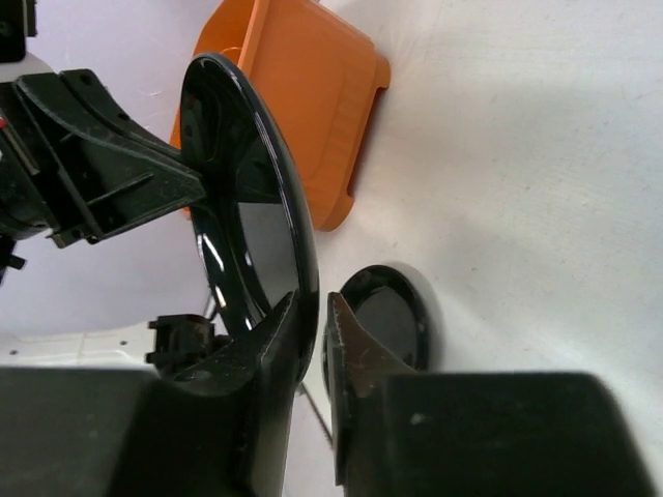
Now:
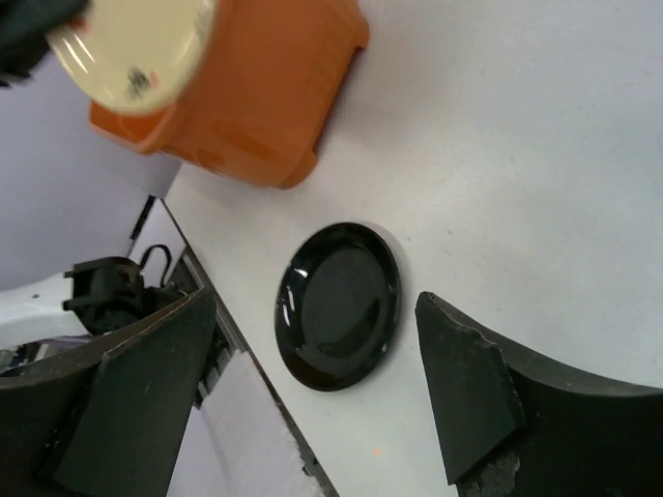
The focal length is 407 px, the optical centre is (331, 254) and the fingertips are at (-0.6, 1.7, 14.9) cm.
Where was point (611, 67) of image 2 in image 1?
[620, 80]
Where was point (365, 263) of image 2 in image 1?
[397, 305]
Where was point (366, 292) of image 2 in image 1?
[401, 333]
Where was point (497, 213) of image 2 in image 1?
[518, 247]
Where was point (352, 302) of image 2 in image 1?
[391, 344]
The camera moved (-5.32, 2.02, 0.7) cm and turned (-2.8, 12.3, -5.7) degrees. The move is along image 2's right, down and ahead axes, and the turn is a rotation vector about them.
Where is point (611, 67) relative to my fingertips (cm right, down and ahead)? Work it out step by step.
Match in image 1: (620, 80)
Lens distortion: small
With the camera's turn undone = (620, 80) rotated by (2.8, -12.3, 5.7) degrees = (523, 101)
Parallax in x = 523 - 611 = -88 px
Pixels from centre = 523 - 331 = 192 px
Depth = (focal length * move right - pixels from centre * move ahead) / parallax = (407 * (-5.32) - 192 * 0.7) / (-88) = (-2165.24 - 134.4) / (-88) = -2299.64 / (-88) = 26.1 cm
Right of the camera ~ 18.2 cm
Down from the camera ~ -12.2 cm
Offset = (right, down, depth) - fingertips = (18.2, -12.2, 26.1) - (-0.6, 1.7, 14.9) = (18.8, -13.9, 11.2) cm
Would the fingertips close on that exact spot? no
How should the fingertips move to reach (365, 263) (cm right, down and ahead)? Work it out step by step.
Match in image 1: (397, 305)
Lens distortion: small
With the camera's turn undone = (397, 305) rotated by (2.8, -12.3, 5.7) degrees = (305, 286)
Parallax in x = 305 - 365 = -60 px
Pixels from centre = 305 - 331 = -26 px
Depth = (focal length * move right - pixels from centre * move ahead) / parallax = (407 * (-5.32) - (-26) * 0.7) / (-60) = (-2165.24 - (-18.2)) / (-60) = -2147.04 / (-60) = 35.8 cm
Right of the camera = (x - centre x) * depth / focal length = (365 - 331) * 35.8 / 407 = 3.0 cm
Down from the camera = (y - centre y) * depth / focal length = (263 - 254) * 35.8 / 407 = 0.8 cm
Offset = (right, down, depth) - fingertips = (3.0, 0.8, 35.8) - (-0.6, 1.7, 14.9) = (3.6, -0.9, 20.9) cm
Would the fingertips close on that exact spot? no
